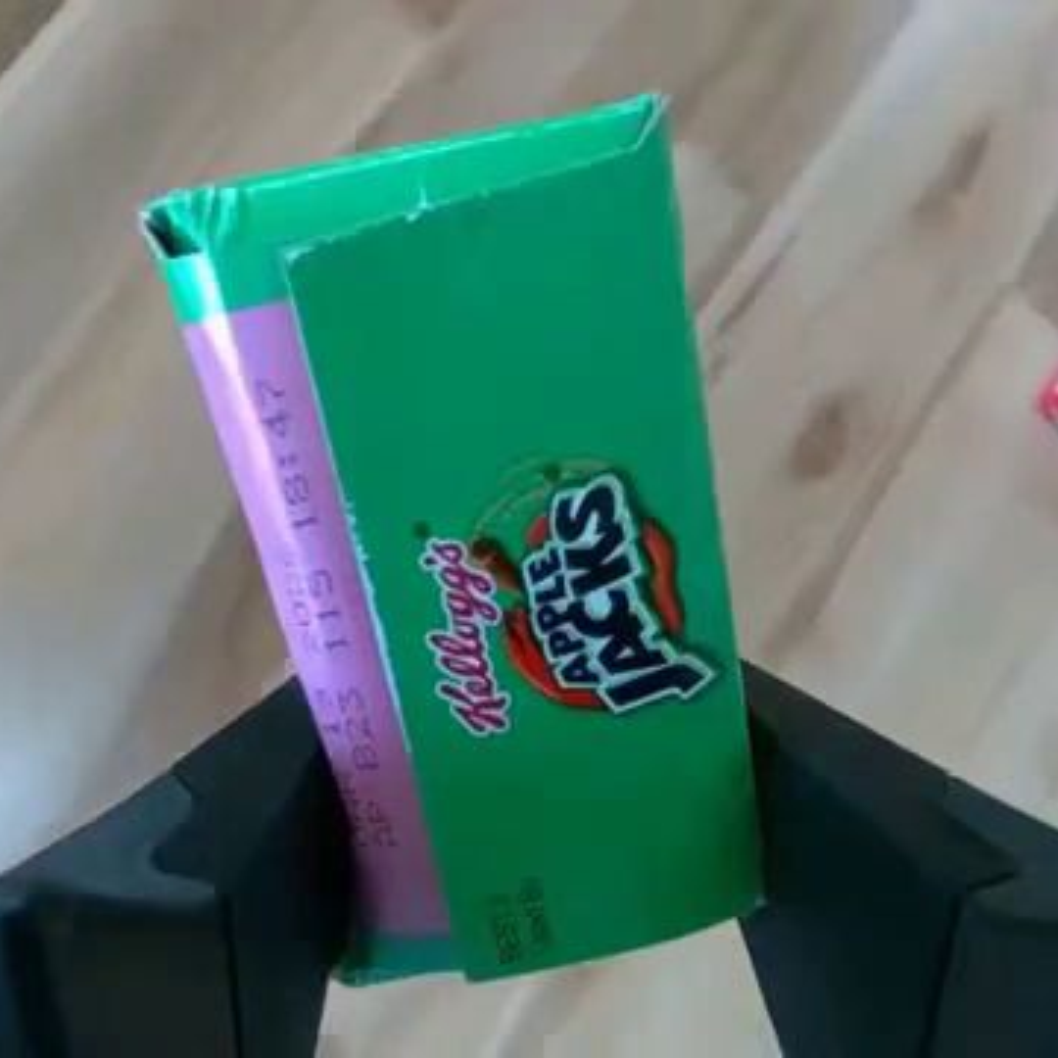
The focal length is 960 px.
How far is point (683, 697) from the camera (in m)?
0.078
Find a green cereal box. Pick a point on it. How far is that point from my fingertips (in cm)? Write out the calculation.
Where the fingertips would meet: pixel (544, 703), depth ≈ 11.0 cm
Green cereal box: pixel (433, 307), depth ≈ 7.0 cm
Ahead = object depth - fingertip depth = 7.0 - 11.0 = -4.0 cm
Right of the fingertips ≈ -1.2 cm
Down from the fingertips ≈ -3.6 cm
Distance = sqrt(ahead^2 + right^2 + down^2) = sqrt((-4.0)^2 + (-1.2)^2 + (-3.6)^2) = 5.5 cm
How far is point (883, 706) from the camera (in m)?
0.350
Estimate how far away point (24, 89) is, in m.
0.304
